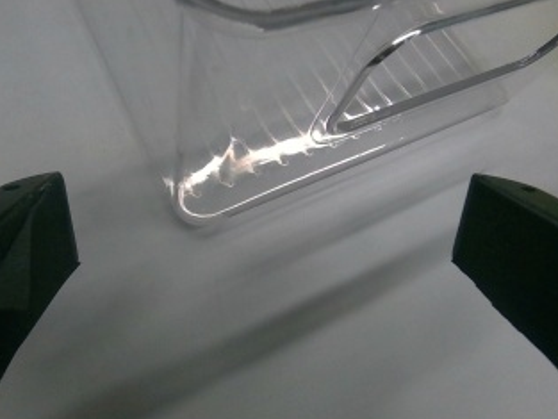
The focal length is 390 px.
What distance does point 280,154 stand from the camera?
133 millimetres

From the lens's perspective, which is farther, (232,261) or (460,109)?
(460,109)

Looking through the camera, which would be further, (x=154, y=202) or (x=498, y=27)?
(x=498, y=27)

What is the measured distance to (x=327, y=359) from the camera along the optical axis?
0.109 metres

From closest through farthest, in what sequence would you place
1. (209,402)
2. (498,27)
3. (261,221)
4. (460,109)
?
(209,402) < (261,221) < (460,109) < (498,27)

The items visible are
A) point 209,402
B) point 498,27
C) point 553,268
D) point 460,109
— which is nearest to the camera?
point 553,268

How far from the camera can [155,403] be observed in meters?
0.093

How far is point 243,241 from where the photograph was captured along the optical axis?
0.116 meters

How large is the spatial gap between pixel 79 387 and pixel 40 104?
3.36 inches

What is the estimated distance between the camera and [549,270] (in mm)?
73

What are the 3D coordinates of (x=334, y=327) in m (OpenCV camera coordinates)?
(0.016, 0.034, 0.113)

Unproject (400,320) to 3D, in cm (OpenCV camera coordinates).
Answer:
(3.6, 3.3, 12.0)

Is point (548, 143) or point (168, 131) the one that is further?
point (548, 143)

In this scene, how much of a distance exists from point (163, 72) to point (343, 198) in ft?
0.252

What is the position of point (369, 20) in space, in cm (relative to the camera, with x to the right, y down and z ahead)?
(4.0, -8.4, 17.4)

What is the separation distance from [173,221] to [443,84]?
12.8cm

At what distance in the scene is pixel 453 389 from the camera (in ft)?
0.380

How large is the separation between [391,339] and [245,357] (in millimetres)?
44

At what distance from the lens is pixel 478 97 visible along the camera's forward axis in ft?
0.563

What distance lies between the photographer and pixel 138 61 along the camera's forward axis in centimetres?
13.2

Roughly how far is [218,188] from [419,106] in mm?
92

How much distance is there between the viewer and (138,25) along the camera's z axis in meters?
0.138
